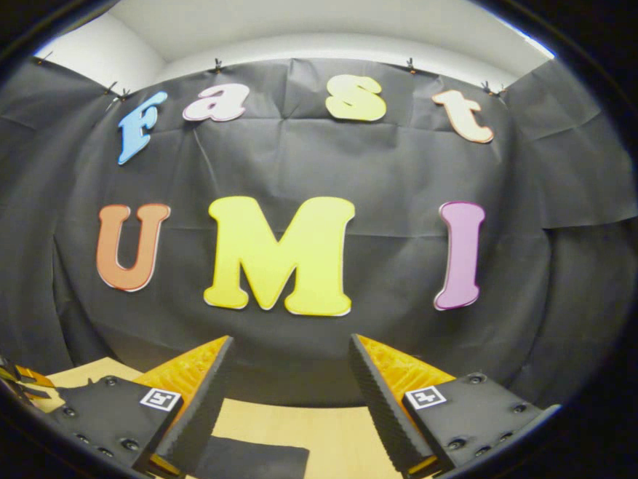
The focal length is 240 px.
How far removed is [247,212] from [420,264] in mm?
532

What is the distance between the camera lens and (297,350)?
0.597 metres

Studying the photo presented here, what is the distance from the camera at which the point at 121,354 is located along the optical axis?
58.3cm

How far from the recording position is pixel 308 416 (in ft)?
1.653

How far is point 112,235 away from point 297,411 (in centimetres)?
96.3

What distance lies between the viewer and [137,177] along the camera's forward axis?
67.1 cm

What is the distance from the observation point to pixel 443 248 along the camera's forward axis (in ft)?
2.126

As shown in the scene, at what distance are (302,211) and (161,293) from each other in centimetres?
55.3

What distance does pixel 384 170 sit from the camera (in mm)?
683

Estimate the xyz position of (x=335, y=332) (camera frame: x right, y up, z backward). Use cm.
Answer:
(5.3, -29.3, -60.9)

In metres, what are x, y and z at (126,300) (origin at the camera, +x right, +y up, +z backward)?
(-0.701, -0.256, -0.617)

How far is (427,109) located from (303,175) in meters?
0.646

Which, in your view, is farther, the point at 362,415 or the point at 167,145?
the point at 167,145

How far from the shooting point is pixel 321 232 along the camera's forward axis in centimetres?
64.1

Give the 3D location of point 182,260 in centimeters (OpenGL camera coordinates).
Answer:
(-42.3, -7.6, -64.1)

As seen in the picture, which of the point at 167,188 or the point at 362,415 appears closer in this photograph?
the point at 362,415

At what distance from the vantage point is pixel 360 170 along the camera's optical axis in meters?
0.679

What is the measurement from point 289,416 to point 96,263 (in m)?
0.935

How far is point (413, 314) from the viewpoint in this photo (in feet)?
2.042

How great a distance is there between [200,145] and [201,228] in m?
0.339
